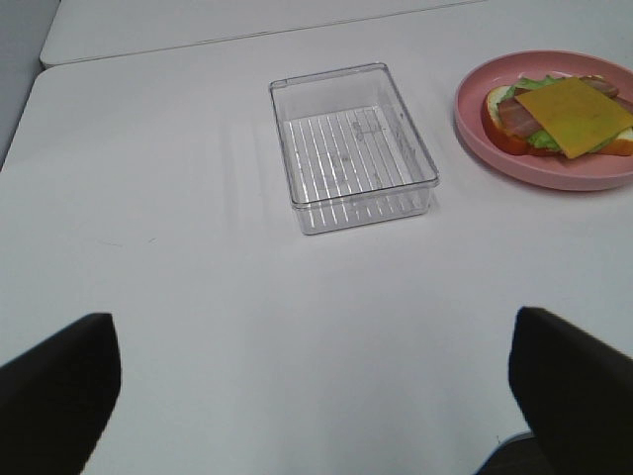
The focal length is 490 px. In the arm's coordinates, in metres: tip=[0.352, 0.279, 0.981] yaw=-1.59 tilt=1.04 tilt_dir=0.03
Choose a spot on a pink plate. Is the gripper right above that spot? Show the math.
Pink plate: at (589, 172)
Going straight down, the gripper lands: below the image
Offset right in the image ≈ 0.250 m
Offset up in the image ≈ 0.278 m
Image right, in the arm's axes = (cos(yaw), sin(yaw)) = (cos(-1.59), sin(-1.59)) = (-0.019, -1.000)
Image up, in the arm's axes = (-sin(yaw), cos(yaw)) = (1.000, -0.019)
Move = offset right × image right + offset up × image up = 0.250 × (-0.019, -1.000) + 0.278 × (1.000, -0.019) = (0.273, -0.255) m
Target = tip + move = (0.352, 0.279) + (0.273, -0.255) = (0.625, 0.024) m
Distance to move = √(0.273² + (-0.255)²) = 0.374 m
Lined up (within 0.02 m)? 0.374 ≥ 0.02, so no
